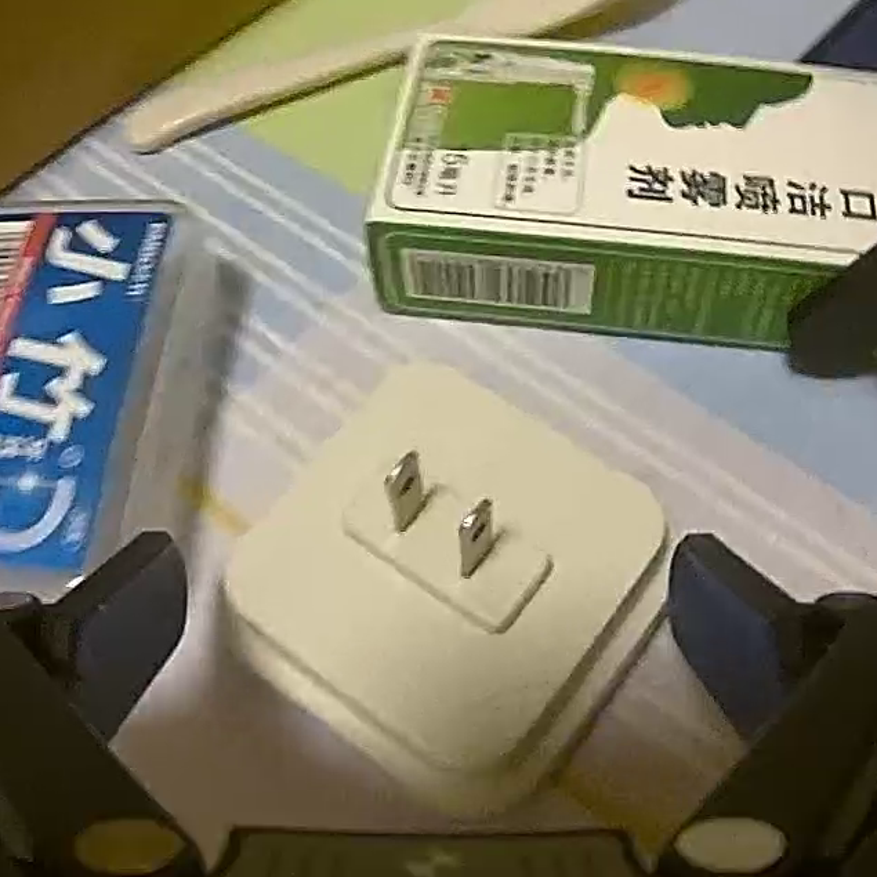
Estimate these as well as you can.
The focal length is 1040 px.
Which side of centre, left or right, is the only one the part of the blue floss case located at 20,394 is present in?
Left

Is the strip of image to the left of the blue floss case located at 20,394 narrower than the strip to its right?
Yes

